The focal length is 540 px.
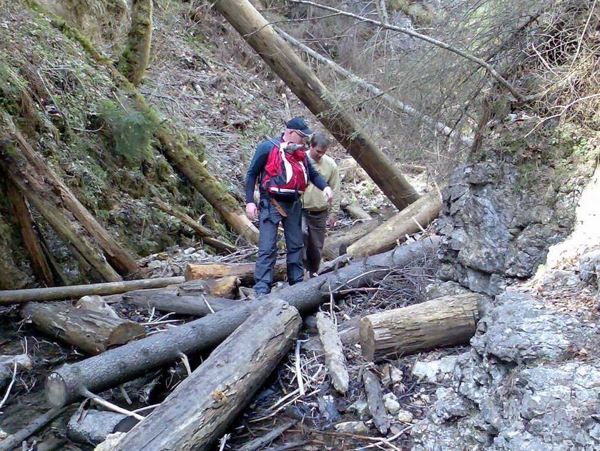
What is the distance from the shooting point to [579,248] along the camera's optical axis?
391 centimetres

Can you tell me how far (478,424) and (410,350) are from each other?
1567mm

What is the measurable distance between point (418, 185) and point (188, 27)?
6.73 m

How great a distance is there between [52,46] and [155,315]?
175 inches

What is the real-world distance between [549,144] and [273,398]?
329cm

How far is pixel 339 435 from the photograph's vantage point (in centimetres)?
413

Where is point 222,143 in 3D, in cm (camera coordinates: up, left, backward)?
(161, 153, -1067)

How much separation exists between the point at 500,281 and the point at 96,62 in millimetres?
6915

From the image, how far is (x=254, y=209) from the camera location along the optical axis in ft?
18.9

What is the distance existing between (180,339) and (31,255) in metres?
2.49

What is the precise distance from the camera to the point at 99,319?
515 cm

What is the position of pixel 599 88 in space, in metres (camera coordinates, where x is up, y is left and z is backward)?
(1.11, -2.43, -4.33)

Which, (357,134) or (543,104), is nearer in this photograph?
(543,104)

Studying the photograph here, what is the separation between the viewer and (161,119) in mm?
8938

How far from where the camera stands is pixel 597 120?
4.40 m

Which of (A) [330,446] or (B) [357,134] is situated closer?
(A) [330,446]

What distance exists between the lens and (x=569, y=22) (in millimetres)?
4667

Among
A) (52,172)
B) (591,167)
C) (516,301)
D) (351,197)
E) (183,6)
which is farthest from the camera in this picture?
(183,6)

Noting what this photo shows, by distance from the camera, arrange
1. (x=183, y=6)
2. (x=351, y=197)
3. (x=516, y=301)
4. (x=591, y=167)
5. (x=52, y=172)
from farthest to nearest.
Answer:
1. (x=183, y=6)
2. (x=351, y=197)
3. (x=52, y=172)
4. (x=591, y=167)
5. (x=516, y=301)

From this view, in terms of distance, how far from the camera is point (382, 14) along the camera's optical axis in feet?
18.4

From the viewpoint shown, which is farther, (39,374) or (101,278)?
(101,278)

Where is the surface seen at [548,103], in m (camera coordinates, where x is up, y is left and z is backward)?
(1.07, -2.17, -4.68)

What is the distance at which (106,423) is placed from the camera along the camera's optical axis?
4.09 metres
